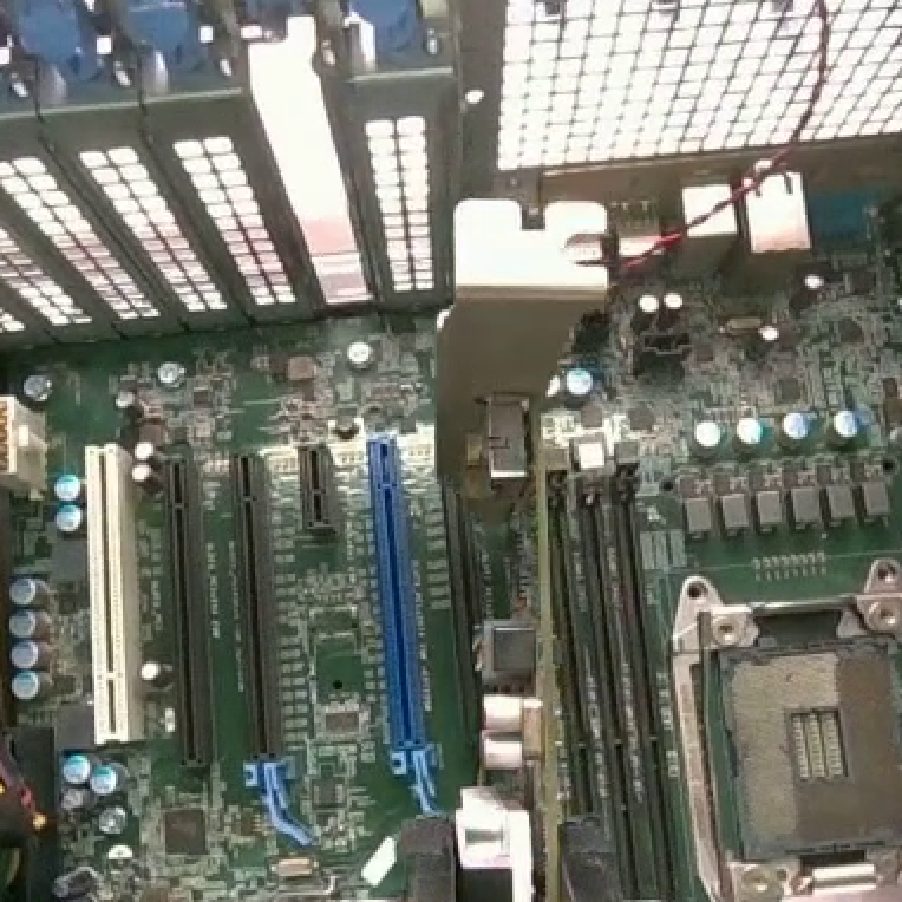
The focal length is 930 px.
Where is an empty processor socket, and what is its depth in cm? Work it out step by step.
Location: (808, 740)
Edge pixels: (810, 652), (831, 852)
Apparent size = √((831 - 810)² + (852 - 652)²) = 201 px
Real size ≈ 5.6 cm
Depth = focal length × real size / apparent size = 930 × 5.6 / 201 = 25.9 cm
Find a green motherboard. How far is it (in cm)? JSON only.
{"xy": [315, 695], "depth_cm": 27.0}
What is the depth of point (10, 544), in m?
0.279
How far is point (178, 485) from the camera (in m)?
0.274
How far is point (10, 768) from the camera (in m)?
0.234
